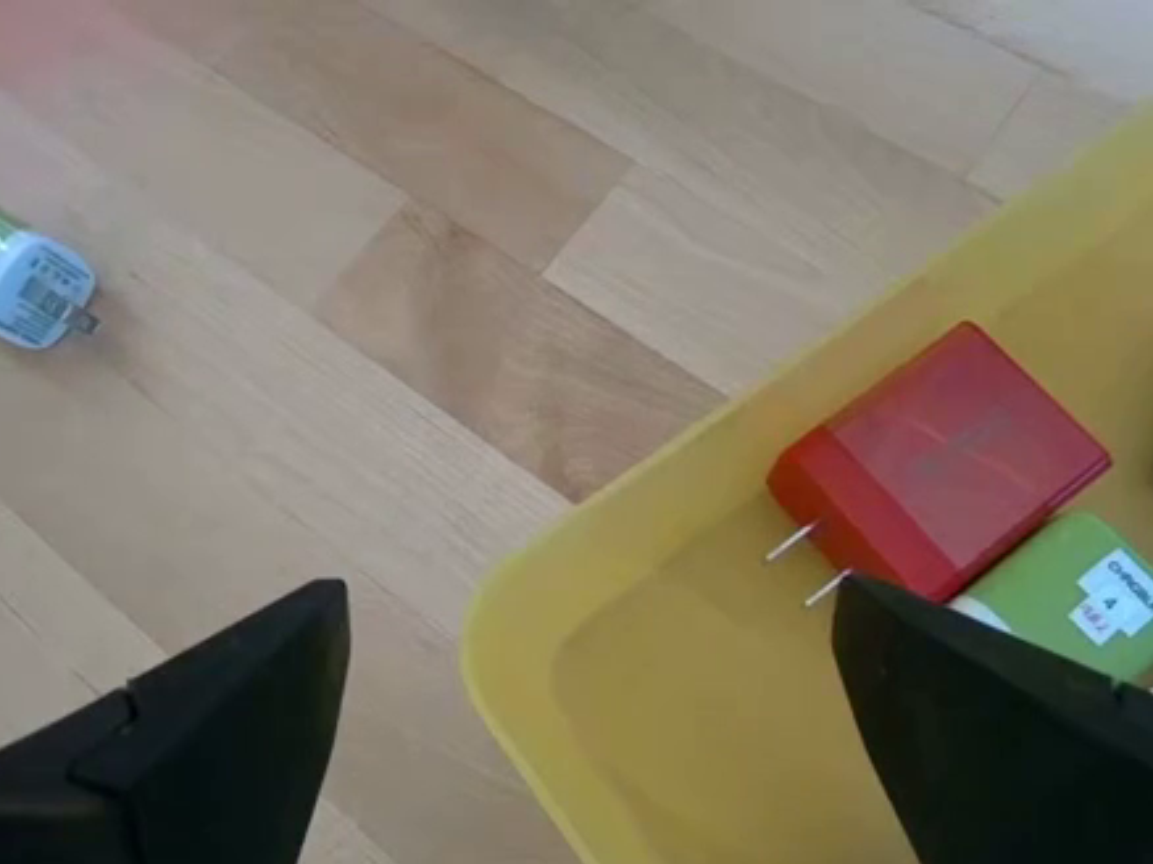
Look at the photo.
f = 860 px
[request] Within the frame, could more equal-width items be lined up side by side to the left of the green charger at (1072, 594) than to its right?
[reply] yes
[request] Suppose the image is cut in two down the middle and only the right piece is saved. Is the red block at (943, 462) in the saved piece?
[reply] yes
